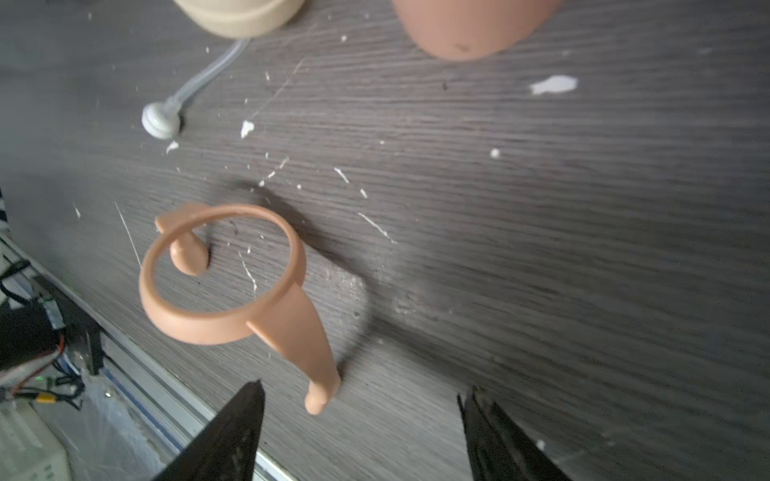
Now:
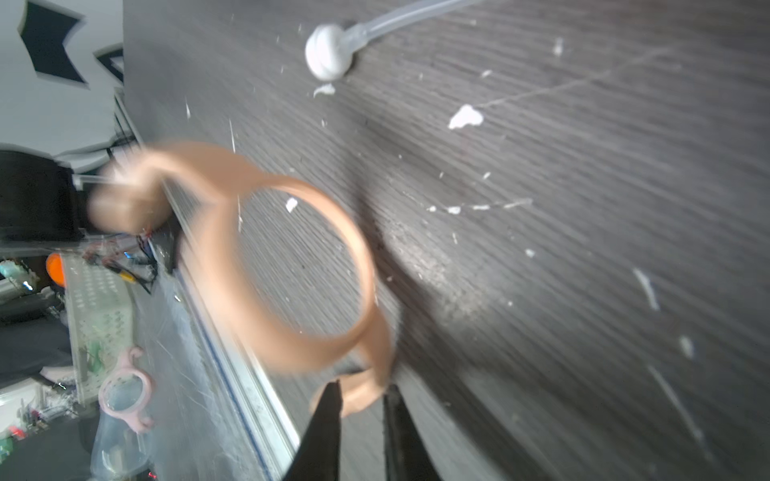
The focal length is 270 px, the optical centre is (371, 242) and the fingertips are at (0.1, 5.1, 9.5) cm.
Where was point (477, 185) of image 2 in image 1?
[265, 163]
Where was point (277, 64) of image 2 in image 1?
[137, 143]
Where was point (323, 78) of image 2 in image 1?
[165, 138]
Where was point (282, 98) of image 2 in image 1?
[148, 165]
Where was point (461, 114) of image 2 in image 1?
[244, 127]
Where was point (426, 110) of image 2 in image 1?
[228, 133]
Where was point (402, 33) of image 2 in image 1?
[201, 94]
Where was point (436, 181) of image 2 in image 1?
[247, 172]
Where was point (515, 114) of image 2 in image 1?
[265, 116]
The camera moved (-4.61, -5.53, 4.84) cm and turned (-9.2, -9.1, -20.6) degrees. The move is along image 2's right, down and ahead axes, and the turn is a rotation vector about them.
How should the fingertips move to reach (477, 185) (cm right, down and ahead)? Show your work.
In image 1: (265, 163)
Lens distortion: small
Without the rotation = (265, 163) rotated by (9.2, 9.1, 20.6) degrees = (348, 92)
Disparity in x = 348 − 477 = -129 px
Pixels from centre = 348 − 371 = -23 px
Depth = (focal length × move right − pixels from centre × move ahead) ÷ disparity = (270 × (-4.61) − (-23) × 4.84) ÷ (-129) = (-1244.7 − (-111.32)) ÷ (-129) = -1133.38 ÷ (-129) = 8.8 cm
Right of the camera ≈ 3.4 cm
Down from the camera ≈ -1.7 cm
From the fingertips = (right, down, depth) − fingertips = (3.4, -1.7, 8.8) − (0.1, 5.1, 9.5) = (3.3, -6.8, -0.7) cm
Would the fingertips close on that exact spot? no
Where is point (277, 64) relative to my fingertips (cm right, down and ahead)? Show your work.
In image 1: (137, 143)
Lens distortion: small
Without the rotation = (137, 143) rotated by (9.2, 9.1, 20.6) degrees = (240, 35)
Disparity in x = 240 − 277 = -37 px
Pixels from centre = 240 − 371 = -131 px
Depth = (focal length × move right − pixels from centre × move ahead) ÷ disparity = (270 × (-4.61) − (-131) × 4.84) ÷ (-37) = (-1244.7 − (-634.04)) ÷ (-37) = -610.66 ÷ (-37) = 16.5 cm
Right of the camera ≈ -5.6 cm
Down from the camera ≈ -10.2 cm
From the fingertips = (right, down, depth) − fingertips = (-5.6, -10.2, 16.5) − (0.1, 5.1, 9.5) = (-5.7, -15.3, 7.0) cm
Would the fingertips close on that exact spot? no
